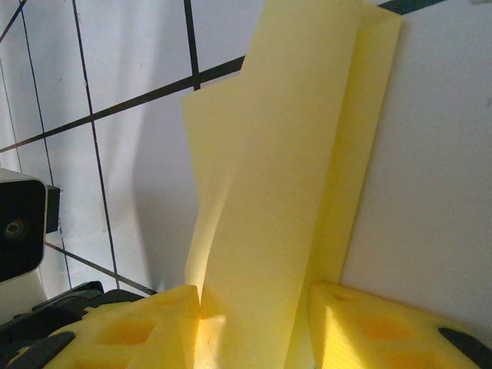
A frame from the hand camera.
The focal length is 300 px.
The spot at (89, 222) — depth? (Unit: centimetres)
21.1 centimetres.
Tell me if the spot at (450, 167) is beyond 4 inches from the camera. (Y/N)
N.
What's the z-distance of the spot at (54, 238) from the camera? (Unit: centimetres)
27.3 centimetres.
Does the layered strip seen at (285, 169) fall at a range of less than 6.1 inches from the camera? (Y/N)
Y.
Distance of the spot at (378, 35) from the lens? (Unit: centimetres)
7.0 centimetres.
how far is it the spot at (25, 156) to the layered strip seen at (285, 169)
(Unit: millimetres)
314 millimetres.
